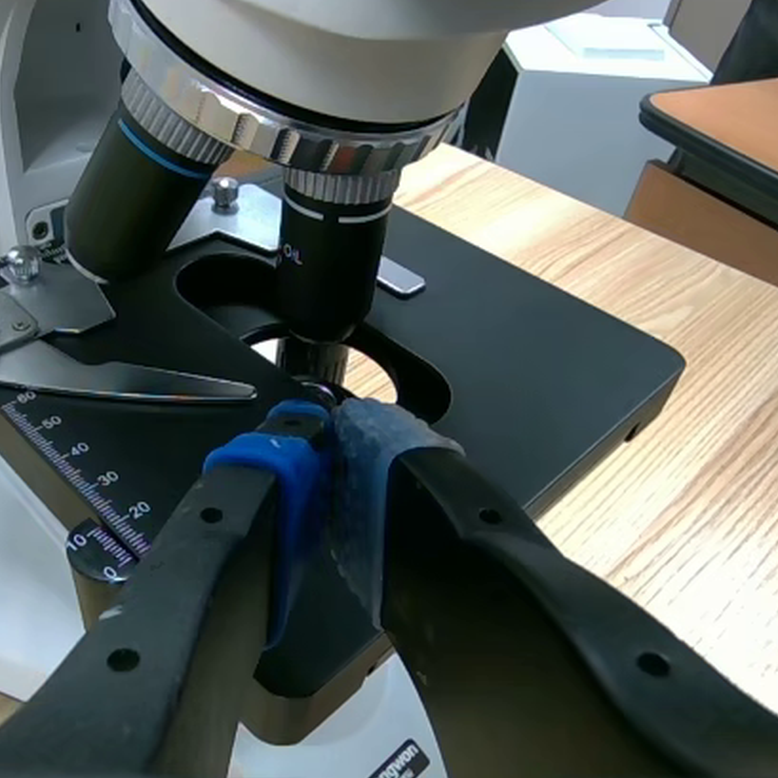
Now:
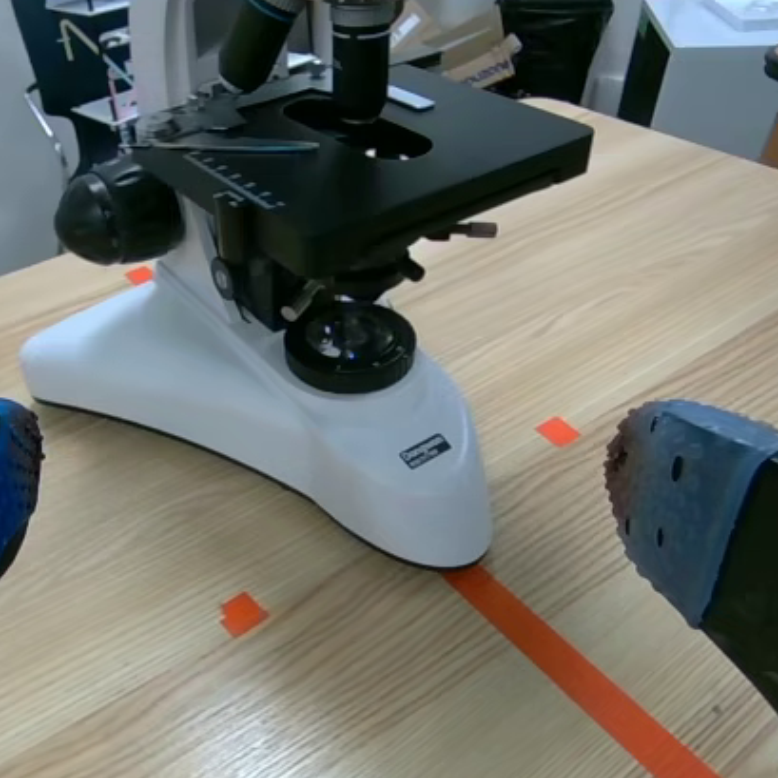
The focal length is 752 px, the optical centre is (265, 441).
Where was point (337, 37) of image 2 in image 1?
[295, 210]
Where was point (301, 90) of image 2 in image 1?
[204, 236]
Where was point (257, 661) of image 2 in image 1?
out of view
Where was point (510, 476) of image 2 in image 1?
hidden
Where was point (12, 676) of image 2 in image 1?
out of view
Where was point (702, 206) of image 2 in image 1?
[621, 292]
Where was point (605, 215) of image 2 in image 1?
hidden
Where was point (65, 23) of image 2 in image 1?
out of view
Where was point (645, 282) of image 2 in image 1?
hidden
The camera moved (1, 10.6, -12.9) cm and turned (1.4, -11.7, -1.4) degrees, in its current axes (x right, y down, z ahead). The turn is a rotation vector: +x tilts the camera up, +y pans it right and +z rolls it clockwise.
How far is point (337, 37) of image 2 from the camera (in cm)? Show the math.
Same point in image 1: (295, 210)
Lens distortion: small
Without the rotation = (295, 210) rotated by (-1.4, 11.7, 1.4) degrees = (457, 226)
Disparity in y = 226 - 37 = 189 px
Pixels from centre = 226 - 441 = -215 px
Depth = (focal length * move down - pixels from centre * move ahead) / disparity = (752 * 10.6 - (-215) * (-12.9)) / 189 = (7971.2 - 2773.5) / 189 = 5197.7 / 189 = 27.5 cm
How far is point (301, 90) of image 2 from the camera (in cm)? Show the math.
Same point in image 1: (204, 236)
Lens distortion: small
Without the rotation = (204, 236) rotated by (-1.4, 11.7, 1.4) degrees = (363, 255)
Disparity in y = 255 - 90 = 165 px
Pixels from centre = 255 - 441 = -186 px
Depth = (focal length * move down - pixels from centre * move ahead) / disparity = (752 * 10.6 - (-186) * (-12.9)) / 165 = (7971.2 - 2399.4) / 165 = 5571.8 / 165 = 33.8 cm
